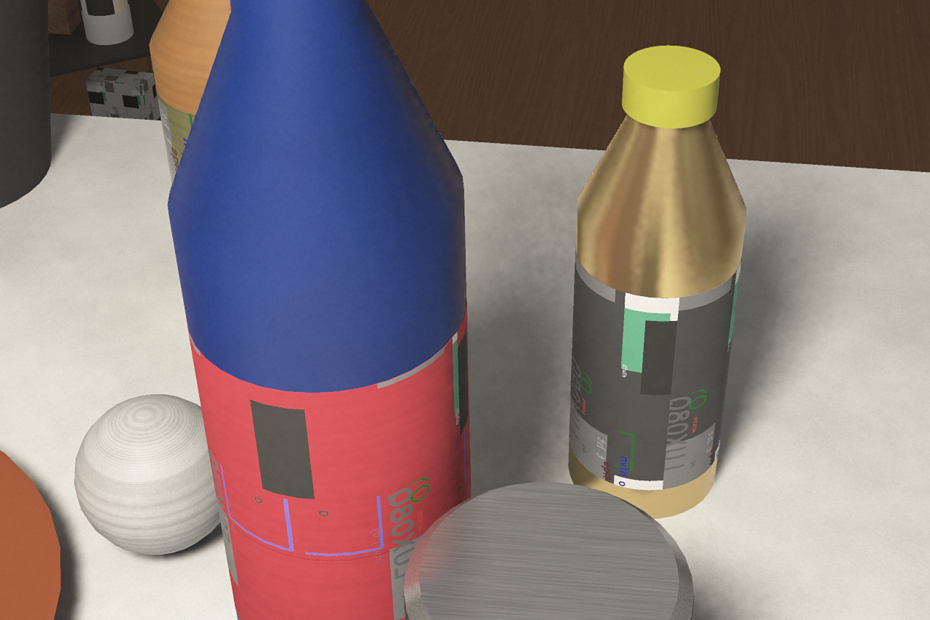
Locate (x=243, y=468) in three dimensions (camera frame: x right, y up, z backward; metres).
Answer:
(-0.060, -0.043, -0.394)

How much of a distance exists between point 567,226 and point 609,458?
19.0 cm

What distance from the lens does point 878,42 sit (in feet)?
7.847

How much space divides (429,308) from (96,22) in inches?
61.84

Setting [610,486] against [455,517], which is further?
[610,486]

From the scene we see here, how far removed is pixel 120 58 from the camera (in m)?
1.819

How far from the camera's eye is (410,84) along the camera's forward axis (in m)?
0.359

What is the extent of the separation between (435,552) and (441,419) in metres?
0.037

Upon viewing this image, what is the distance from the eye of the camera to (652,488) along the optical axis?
528 mm

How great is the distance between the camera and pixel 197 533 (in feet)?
1.670

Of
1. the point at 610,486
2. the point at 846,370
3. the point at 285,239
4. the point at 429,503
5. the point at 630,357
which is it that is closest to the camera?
the point at 285,239

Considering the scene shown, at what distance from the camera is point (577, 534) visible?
38.2 centimetres

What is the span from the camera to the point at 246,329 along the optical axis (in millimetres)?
360

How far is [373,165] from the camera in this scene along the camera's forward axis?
344mm

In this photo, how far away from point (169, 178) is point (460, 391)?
0.372 metres

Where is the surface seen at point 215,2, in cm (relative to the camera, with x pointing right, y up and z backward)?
(-9.5, 11.7, -55.7)

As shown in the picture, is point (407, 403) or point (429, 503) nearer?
point (407, 403)

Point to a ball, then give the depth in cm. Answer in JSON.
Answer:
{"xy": [148, 475], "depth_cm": 49.3}
